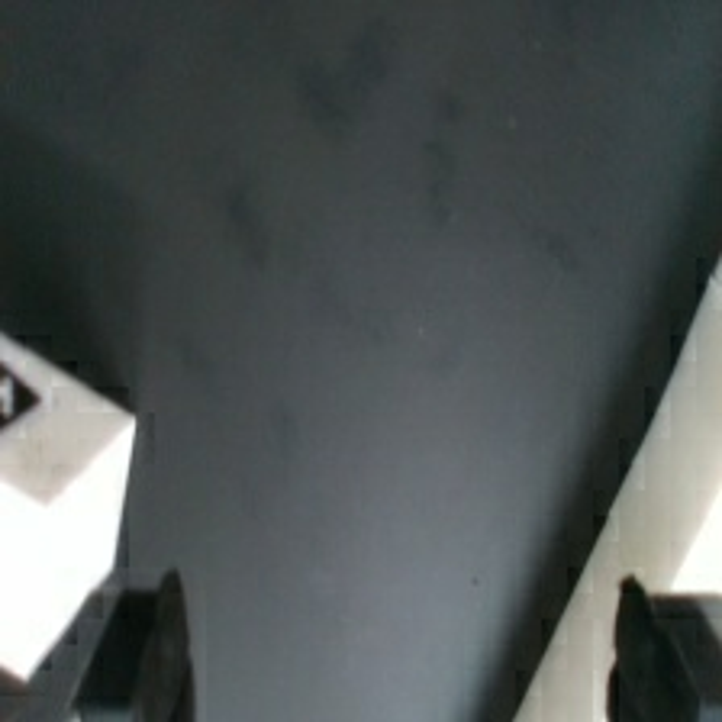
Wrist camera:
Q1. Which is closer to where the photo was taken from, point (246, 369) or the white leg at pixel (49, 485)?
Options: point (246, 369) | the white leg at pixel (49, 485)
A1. the white leg at pixel (49, 485)

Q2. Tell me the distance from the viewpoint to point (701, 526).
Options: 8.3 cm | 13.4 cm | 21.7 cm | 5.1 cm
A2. 13.4 cm

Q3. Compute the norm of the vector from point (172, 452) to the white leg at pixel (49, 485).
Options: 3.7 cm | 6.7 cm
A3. 3.7 cm

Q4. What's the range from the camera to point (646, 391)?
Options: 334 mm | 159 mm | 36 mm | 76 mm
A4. 159 mm

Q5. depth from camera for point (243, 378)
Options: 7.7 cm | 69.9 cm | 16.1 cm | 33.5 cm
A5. 16.1 cm

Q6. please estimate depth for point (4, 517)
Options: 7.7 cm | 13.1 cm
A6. 13.1 cm

